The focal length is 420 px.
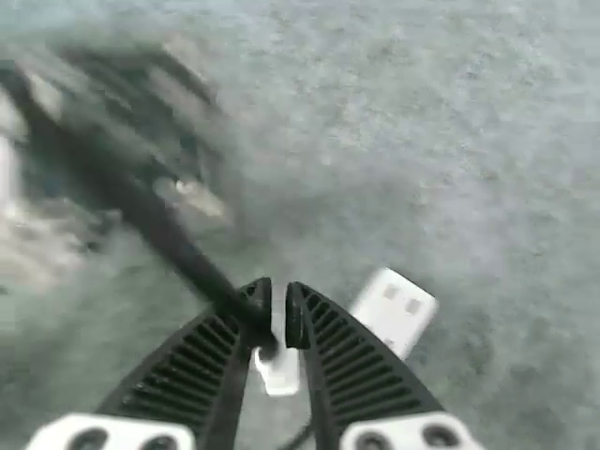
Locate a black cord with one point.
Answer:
[160, 230]

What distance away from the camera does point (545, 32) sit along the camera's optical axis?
0.859 feet

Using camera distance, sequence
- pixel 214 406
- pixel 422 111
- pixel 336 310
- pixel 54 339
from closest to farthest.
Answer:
1. pixel 214 406
2. pixel 336 310
3. pixel 54 339
4. pixel 422 111

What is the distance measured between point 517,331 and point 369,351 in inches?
6.03

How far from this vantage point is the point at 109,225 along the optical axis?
22.7 cm

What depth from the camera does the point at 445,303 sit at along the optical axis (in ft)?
0.72

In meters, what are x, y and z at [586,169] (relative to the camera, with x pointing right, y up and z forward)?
(0.164, 0.029, 0.240)

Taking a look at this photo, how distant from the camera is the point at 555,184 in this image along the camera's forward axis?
0.24m

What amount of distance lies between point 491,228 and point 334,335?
160 mm

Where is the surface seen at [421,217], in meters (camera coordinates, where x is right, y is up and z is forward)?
(0.069, 0.002, 0.232)

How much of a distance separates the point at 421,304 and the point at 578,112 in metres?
0.15

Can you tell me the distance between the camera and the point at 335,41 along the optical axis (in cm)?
26.1

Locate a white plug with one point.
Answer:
(278, 370)

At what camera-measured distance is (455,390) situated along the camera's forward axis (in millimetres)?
210

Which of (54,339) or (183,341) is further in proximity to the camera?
(54,339)

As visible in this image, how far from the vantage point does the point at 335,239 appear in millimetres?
228

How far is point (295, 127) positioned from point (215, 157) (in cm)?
4.9

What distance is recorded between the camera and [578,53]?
0.26 meters

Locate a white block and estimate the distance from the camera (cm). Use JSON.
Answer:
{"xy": [394, 302], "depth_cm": 21.9}

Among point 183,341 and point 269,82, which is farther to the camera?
point 269,82
